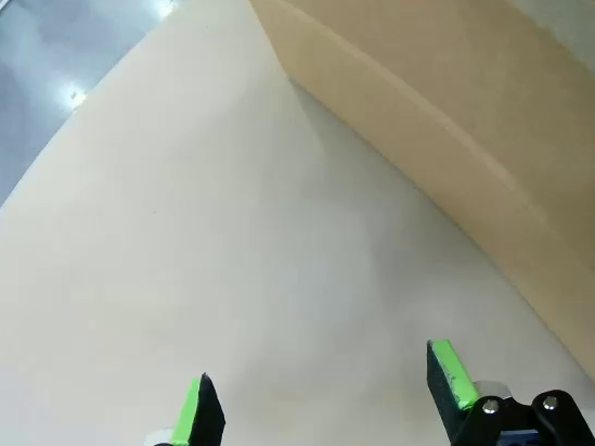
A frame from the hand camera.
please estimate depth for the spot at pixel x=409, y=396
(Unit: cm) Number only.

22

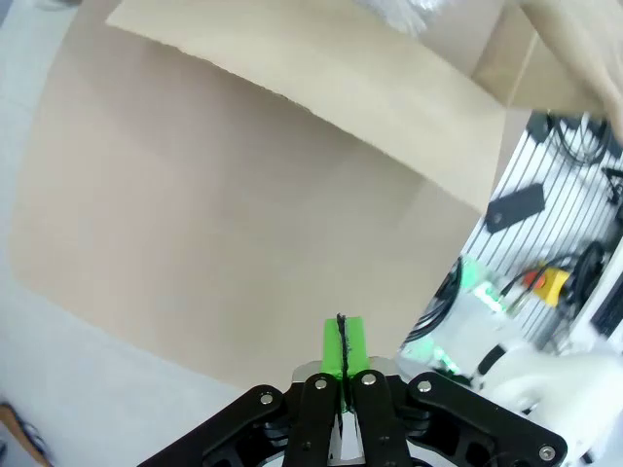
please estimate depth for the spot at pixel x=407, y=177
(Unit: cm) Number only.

42

